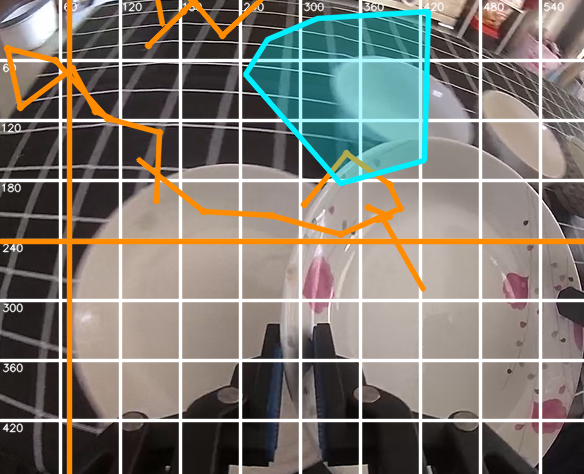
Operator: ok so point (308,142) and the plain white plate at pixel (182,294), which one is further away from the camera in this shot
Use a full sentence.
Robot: Of point (308,142) and the plain white plate at pixel (182,294), the more remote from the camera is point (308,142).
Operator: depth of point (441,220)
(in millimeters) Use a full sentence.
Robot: Judging by eye, point (441,220) is 162 millimeters from the camera.
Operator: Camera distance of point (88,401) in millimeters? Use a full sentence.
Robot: Point (88,401) sits 150 millimeters from the camera.
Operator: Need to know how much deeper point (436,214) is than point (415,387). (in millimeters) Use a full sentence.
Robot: The front-to-back separation from point (415,387) back to point (436,214) is 27 millimeters.
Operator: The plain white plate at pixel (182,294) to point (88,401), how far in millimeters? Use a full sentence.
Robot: The 3D distance between the plain white plate at pixel (182,294) and point (88,401) comes to 96 millimeters.
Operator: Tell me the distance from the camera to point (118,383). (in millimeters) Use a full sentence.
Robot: From the viewpoint of this photo, point (118,383) is 140 millimeters away.
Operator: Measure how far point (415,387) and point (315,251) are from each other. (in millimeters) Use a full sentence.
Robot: Taking depth into account, point (415,387) and point (315,251) are 84 millimeters apart.
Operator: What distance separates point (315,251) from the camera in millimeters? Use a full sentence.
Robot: The camera depth at point (315,251) is 127 millimeters.
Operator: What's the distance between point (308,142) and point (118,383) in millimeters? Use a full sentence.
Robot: Measured in 3D, the distance from point (308,142) to point (118,383) is 220 millimeters.
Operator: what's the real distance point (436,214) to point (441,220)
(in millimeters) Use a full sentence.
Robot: The Euclidean distance from point (436,214) to point (441,220) measures 4 millimeters.
